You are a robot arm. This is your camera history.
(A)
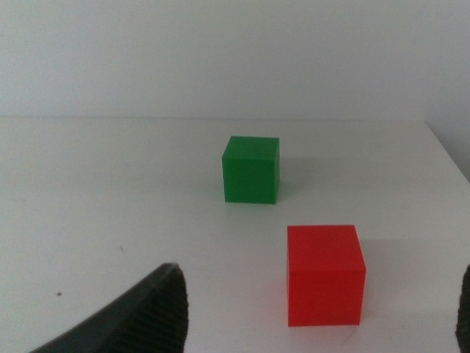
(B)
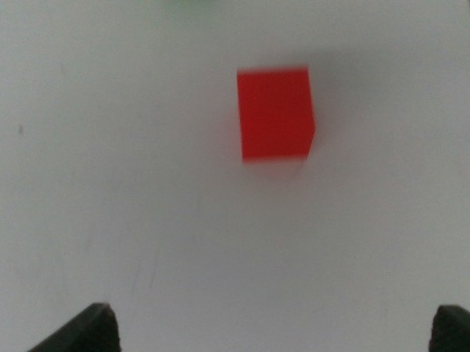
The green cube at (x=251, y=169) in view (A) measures 5.5 cm across.
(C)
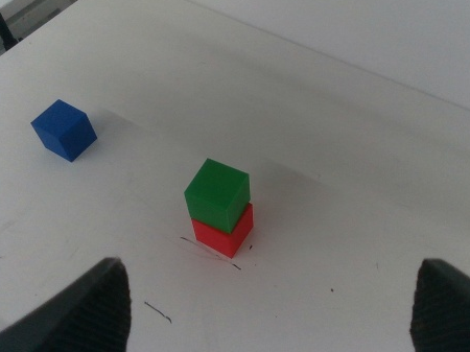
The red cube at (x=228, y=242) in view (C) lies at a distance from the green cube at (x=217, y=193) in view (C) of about 7.1 cm.
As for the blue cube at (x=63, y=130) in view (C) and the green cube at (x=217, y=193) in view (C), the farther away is the blue cube.
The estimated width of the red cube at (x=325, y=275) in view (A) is 5.0 cm.
